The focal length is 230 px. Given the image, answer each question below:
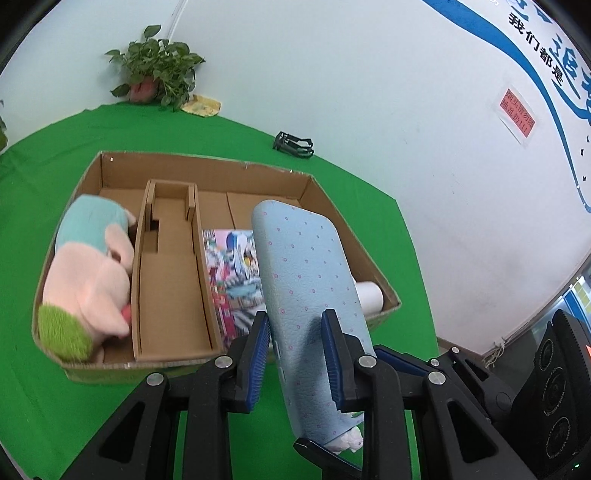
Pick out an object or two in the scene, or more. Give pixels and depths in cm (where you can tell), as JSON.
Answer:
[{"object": "colourful booklet", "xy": [232, 274], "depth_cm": 26.9}, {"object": "white roll", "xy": [369, 297], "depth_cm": 30.0}, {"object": "light blue dotted phone case", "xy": [304, 293], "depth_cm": 12.2}, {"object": "cardboard box", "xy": [240, 168], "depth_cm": 42.0}, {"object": "cardboard divider", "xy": [168, 274], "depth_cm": 22.1}, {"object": "plush toy", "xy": [88, 274]}]

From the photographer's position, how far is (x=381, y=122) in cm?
79.3

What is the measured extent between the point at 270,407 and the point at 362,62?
101.9cm

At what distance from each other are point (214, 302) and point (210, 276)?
3.5cm

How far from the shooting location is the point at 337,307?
132 millimetres

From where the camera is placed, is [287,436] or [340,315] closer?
[340,315]

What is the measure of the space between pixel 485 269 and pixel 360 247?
1191 millimetres

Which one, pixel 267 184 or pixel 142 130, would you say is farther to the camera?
pixel 142 130

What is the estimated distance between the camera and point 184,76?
2.382ft

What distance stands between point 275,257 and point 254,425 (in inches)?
7.53

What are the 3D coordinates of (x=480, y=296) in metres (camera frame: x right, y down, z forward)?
(1.185, 0.334, 1.106)

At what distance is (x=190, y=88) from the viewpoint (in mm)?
775

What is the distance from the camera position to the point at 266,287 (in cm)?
11.5

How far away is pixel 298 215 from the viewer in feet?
0.483

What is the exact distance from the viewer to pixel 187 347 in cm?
17.5

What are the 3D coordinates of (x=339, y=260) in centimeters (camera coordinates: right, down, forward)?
(2.9, 1.4, 15.2)

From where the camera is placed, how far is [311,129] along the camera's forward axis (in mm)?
875

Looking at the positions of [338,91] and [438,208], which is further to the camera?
[438,208]
